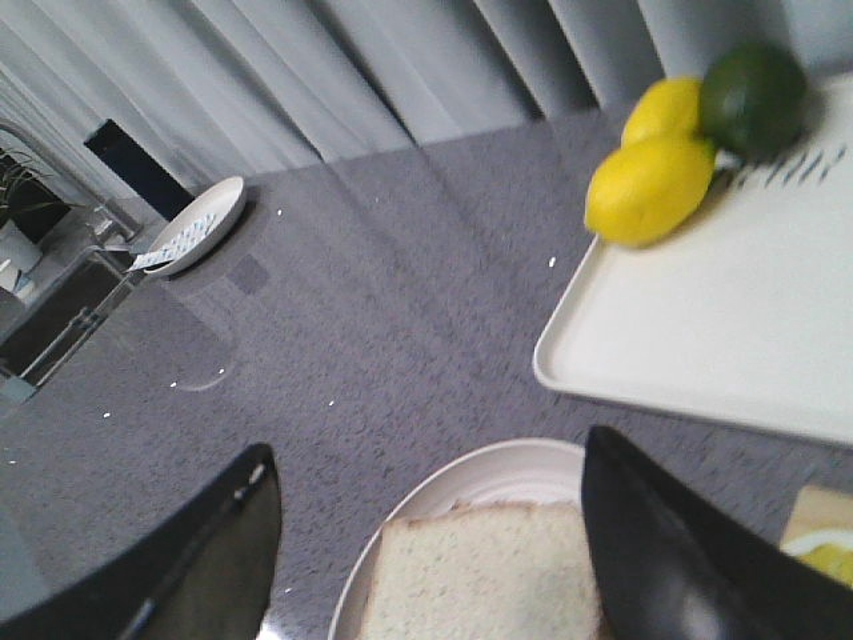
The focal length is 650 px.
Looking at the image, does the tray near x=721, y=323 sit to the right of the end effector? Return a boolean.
true

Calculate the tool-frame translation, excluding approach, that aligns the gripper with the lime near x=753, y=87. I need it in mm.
right 206 millimeters and up 52 millimeters

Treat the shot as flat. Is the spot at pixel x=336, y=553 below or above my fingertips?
below

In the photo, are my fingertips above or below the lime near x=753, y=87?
below

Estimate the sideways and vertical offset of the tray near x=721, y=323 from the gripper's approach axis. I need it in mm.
right 172 millimeters and down 76 millimeters

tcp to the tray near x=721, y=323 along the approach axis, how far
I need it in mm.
265 millimeters

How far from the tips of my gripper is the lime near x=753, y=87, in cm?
40.9 centimeters

